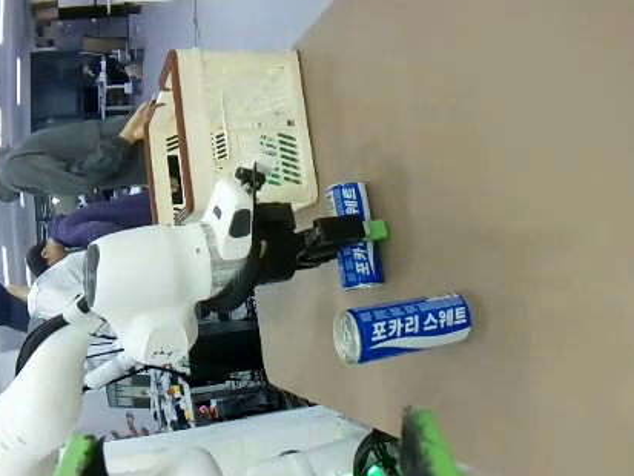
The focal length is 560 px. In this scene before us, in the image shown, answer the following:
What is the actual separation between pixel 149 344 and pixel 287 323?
488 mm

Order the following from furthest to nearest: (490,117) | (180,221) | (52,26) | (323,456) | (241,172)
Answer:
(52,26) → (323,456) → (180,221) → (241,172) → (490,117)

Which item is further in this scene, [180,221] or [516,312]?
[180,221]

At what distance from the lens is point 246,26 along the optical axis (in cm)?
346.4

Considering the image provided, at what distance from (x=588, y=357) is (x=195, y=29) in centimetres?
491.0

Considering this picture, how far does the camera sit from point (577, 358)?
1.339 feet

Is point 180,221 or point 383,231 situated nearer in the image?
point 383,231

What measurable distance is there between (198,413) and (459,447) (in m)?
3.046

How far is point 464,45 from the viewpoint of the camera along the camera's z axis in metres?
0.502

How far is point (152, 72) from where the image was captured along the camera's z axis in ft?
18.504

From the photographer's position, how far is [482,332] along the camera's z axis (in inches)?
20.46

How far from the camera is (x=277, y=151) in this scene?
825 millimetres

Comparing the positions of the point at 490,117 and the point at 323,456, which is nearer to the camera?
the point at 490,117

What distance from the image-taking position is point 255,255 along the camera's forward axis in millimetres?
587

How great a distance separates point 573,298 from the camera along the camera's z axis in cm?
41.2

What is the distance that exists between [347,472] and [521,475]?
556 mm

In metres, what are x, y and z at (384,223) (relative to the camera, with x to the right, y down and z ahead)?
(0.082, -0.018, 0.675)

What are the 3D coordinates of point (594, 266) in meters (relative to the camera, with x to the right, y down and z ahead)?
(0.213, 0.018, 0.390)

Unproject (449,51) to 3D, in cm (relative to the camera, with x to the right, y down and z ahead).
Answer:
(13.3, -18.5, 52.4)

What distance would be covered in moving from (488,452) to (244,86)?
0.605 m

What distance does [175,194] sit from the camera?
100.3 cm

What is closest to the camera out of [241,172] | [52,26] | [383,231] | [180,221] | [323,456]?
[241,172]

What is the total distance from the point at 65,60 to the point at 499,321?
597.8 centimetres
